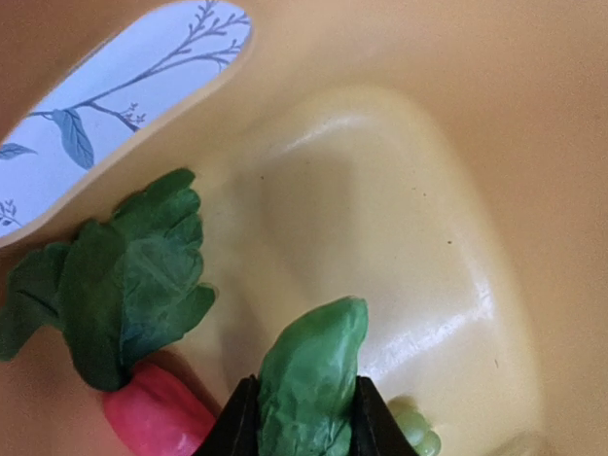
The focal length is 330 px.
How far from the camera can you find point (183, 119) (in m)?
0.069

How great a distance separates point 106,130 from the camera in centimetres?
12.2

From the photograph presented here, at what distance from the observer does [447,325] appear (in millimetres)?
140

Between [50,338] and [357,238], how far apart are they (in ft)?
0.441

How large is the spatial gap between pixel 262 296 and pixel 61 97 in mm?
132

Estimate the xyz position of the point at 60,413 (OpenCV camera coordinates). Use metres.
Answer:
(-0.099, 0.076, 0.096)

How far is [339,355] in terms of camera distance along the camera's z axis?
0.257 feet

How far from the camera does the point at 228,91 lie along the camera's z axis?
0.229 feet

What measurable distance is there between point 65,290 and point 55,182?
76 mm

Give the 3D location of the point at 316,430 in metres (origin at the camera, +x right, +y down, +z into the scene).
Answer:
(0.003, 0.046, 0.066)

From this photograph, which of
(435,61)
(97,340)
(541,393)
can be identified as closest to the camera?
(435,61)

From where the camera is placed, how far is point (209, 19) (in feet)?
0.380

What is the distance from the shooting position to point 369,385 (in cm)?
7.9

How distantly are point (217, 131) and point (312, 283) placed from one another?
0.237 feet

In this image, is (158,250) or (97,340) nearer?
(97,340)

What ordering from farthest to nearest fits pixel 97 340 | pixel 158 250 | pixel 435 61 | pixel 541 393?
pixel 541 393 → pixel 158 250 → pixel 97 340 → pixel 435 61

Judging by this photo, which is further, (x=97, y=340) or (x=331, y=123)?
(x=331, y=123)

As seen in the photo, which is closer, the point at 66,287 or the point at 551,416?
the point at 66,287

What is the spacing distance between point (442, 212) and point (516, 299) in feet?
0.193

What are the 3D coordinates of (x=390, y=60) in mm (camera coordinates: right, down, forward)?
(25, -48, 85)

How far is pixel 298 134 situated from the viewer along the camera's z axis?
0.124 metres

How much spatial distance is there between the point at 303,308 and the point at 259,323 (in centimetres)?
2.0

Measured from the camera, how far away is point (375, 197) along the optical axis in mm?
130
